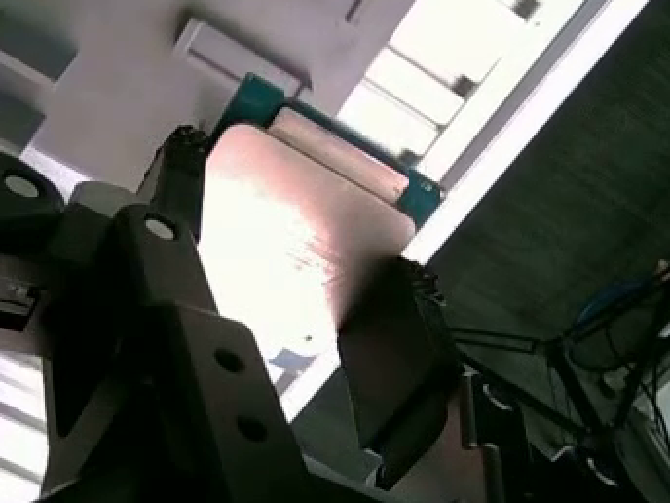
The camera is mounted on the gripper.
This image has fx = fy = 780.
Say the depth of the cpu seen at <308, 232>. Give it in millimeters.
Estimated at 147 mm.

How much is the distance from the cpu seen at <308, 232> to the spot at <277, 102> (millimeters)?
Estimated: 25 mm.

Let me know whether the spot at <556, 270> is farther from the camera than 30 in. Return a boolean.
true

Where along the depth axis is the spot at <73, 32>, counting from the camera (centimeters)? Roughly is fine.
31 cm from the camera.

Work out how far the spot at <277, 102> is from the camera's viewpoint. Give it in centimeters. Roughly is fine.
I'd estimate 14 cm.

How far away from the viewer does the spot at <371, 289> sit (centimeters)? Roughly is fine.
About 16 cm from the camera.

